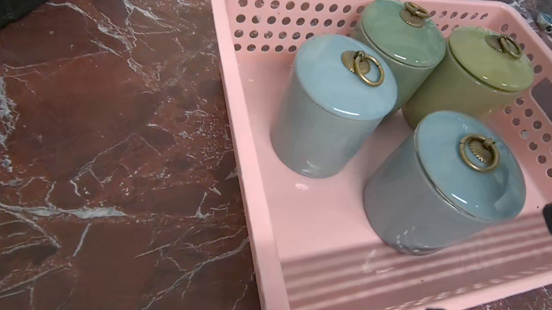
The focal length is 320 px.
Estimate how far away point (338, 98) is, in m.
0.214
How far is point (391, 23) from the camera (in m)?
0.270
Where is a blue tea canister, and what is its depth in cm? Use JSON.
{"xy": [341, 94], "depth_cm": 21.4}
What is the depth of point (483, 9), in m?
0.354
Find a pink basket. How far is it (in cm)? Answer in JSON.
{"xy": [344, 291], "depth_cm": 23.8}
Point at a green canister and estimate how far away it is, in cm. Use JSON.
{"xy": [398, 29], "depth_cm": 26.8}
